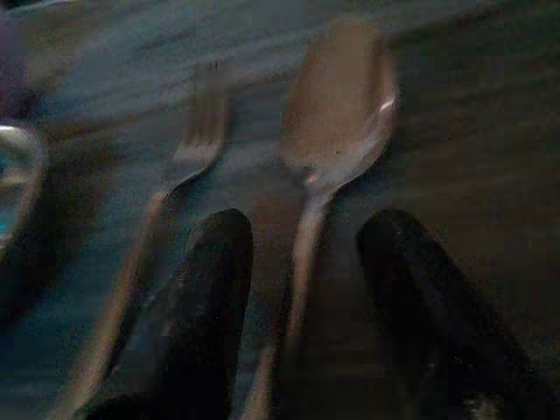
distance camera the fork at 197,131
0.163 m.

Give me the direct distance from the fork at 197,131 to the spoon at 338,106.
0.070 m.

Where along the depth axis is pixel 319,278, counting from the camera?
0.100 m.

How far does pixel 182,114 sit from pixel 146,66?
0.076 m.

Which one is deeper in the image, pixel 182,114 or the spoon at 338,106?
Pixel 182,114.

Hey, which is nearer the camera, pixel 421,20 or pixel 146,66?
Pixel 421,20.

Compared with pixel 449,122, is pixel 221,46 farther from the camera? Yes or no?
Yes.

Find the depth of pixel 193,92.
0.186 m.

